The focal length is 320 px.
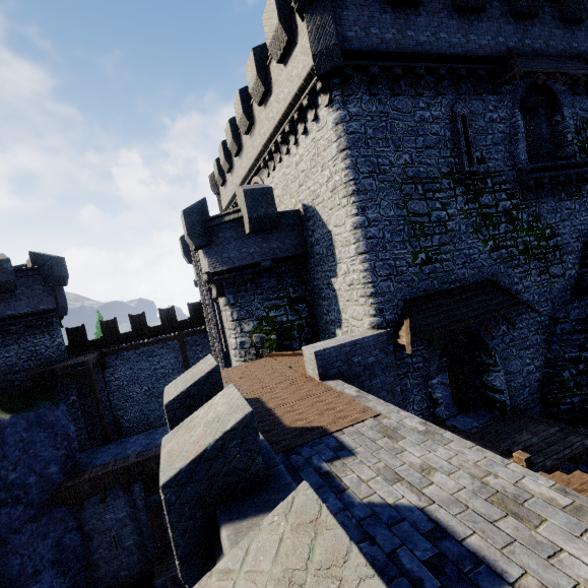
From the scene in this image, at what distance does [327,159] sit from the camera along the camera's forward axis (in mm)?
12266

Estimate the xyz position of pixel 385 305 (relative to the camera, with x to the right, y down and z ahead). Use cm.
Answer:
(323, 40, 1169)

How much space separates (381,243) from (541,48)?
1143 cm

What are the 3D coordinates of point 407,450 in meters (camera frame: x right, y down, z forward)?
(2.10, 2.90, 6.06)

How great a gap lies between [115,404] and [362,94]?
22.8m

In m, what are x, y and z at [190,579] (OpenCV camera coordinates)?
(-1.21, 3.32, 3.68)

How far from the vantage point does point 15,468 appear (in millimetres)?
14095

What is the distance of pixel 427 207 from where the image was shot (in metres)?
12.4

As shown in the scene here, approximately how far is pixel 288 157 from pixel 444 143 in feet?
21.4

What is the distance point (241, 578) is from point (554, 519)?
4230mm

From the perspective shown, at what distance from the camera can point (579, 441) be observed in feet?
36.5

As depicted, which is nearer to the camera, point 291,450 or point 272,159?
point 291,450

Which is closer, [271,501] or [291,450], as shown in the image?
[271,501]

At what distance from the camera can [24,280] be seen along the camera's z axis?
58.8 feet

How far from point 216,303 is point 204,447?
14.7m

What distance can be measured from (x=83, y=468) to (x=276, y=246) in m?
14.8

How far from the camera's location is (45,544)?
536 inches

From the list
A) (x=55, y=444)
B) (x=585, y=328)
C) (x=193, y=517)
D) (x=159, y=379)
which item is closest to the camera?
(x=193, y=517)

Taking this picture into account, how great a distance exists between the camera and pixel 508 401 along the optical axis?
13.5m

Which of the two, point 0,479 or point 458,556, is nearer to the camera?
point 458,556

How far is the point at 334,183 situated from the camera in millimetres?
12135

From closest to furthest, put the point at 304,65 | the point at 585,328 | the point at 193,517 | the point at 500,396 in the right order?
1. the point at 193,517
2. the point at 304,65
3. the point at 500,396
4. the point at 585,328

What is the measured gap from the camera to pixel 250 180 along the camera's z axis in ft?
67.6
